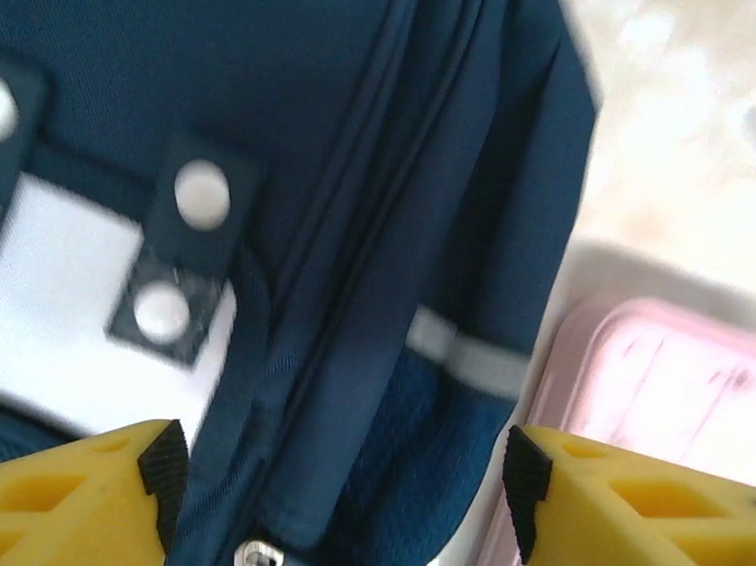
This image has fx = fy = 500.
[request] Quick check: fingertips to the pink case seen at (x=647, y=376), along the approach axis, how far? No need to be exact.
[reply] 7 cm or so.
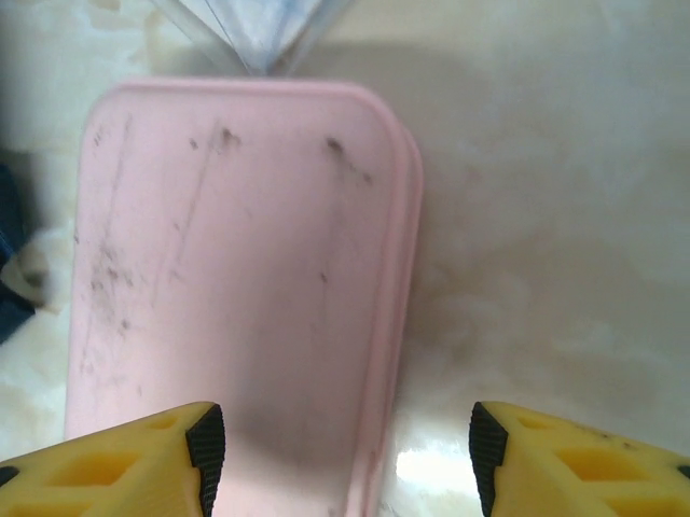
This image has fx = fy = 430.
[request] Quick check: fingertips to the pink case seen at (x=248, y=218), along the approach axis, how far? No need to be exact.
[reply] 2 cm or so.
